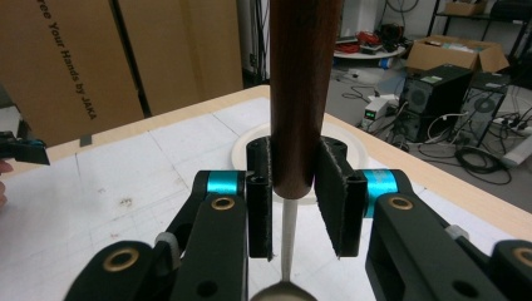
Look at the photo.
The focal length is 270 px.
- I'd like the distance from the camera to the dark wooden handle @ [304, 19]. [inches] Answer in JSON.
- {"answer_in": 2.8}
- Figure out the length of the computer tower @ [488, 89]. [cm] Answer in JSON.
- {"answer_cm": 40.3}
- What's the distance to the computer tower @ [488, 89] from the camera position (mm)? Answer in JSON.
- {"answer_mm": 1345}
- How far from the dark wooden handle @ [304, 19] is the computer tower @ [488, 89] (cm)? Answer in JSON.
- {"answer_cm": 170.2}
